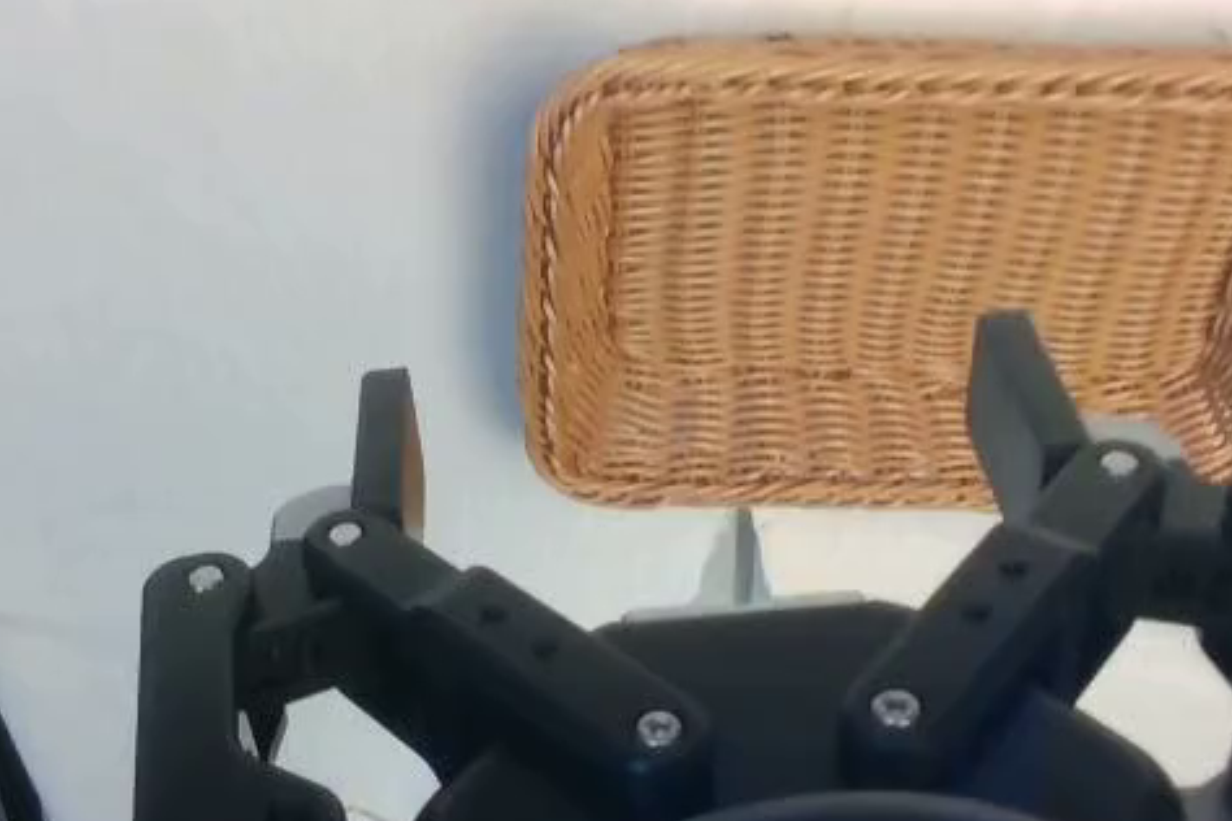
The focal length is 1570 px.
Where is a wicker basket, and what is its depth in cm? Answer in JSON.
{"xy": [781, 229], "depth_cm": 59.2}
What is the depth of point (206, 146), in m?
0.589
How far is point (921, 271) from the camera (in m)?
0.607
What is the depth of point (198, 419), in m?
0.681
